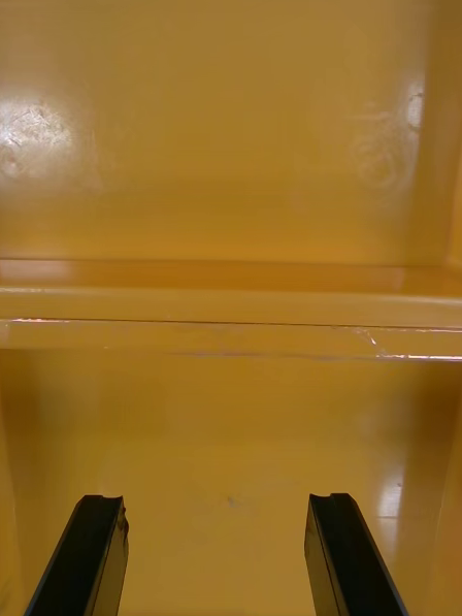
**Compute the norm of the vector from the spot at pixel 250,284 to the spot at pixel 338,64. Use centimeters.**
Estimated: 13.2 cm.

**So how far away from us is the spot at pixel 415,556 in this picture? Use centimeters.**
Depth: 29.2 cm.

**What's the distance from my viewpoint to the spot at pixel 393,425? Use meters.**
Depth: 0.268 m.

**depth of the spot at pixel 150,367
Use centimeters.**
Close to 25.7 cm.

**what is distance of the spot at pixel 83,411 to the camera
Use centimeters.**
Close to 26.3 cm.

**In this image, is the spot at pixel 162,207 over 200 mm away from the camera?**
Yes.

